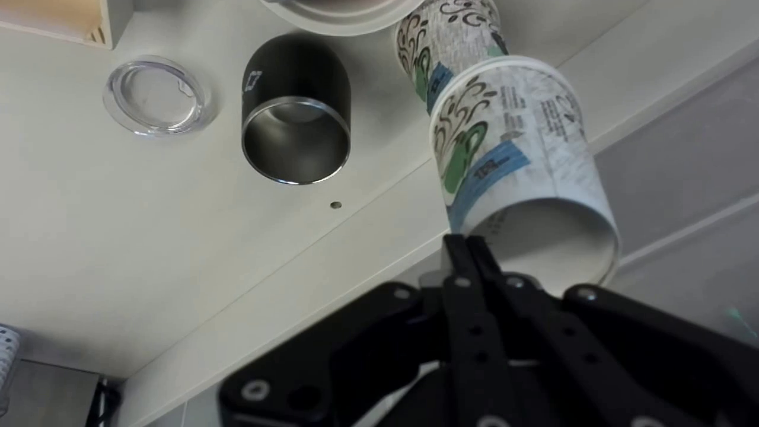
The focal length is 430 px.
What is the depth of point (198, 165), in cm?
46.6
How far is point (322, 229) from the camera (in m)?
0.579
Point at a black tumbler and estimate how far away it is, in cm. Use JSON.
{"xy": [297, 70], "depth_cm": 32.0}
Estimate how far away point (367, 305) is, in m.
0.114
